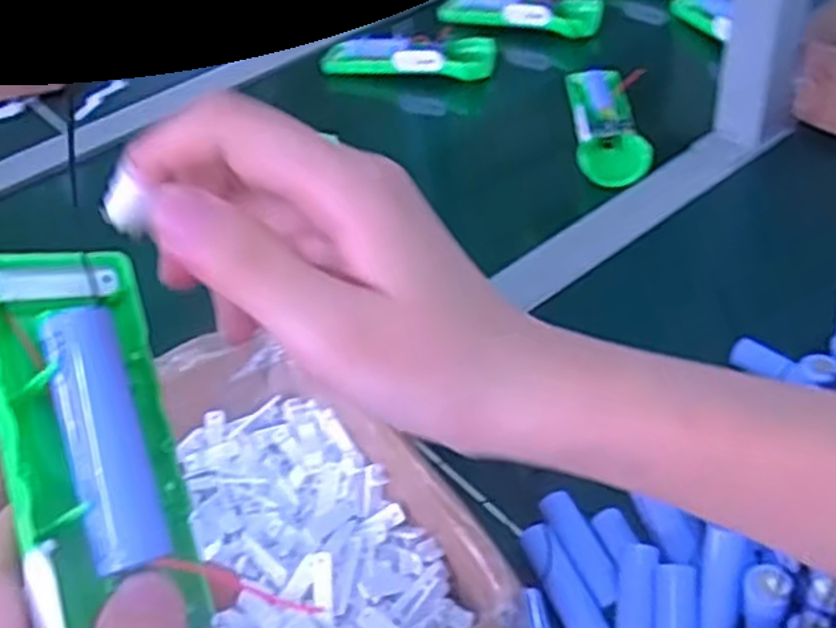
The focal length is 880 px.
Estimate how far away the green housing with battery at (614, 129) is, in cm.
71.8
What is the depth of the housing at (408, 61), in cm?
85.3
